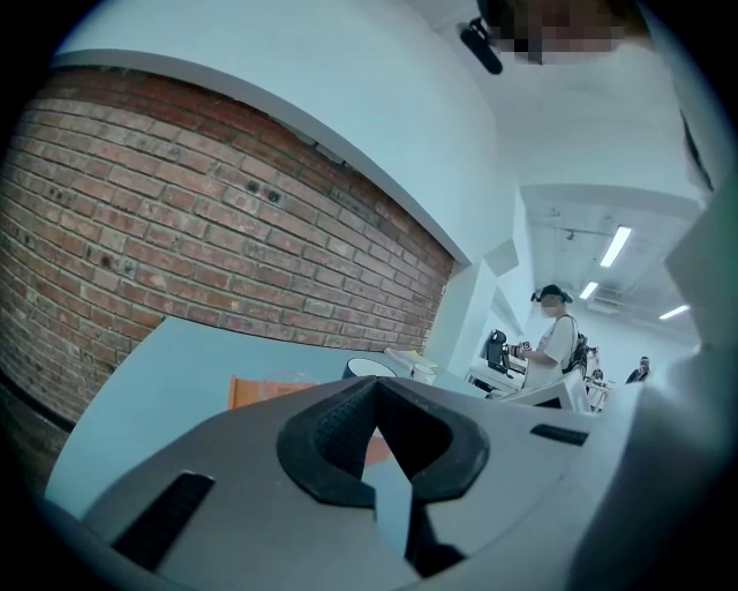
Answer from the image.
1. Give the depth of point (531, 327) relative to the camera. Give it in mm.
about 3734 millimeters
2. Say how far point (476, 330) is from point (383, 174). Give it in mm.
about 1121 millimeters
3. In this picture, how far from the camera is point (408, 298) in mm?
about 902 millimeters
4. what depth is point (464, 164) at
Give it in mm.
about 771 millimeters
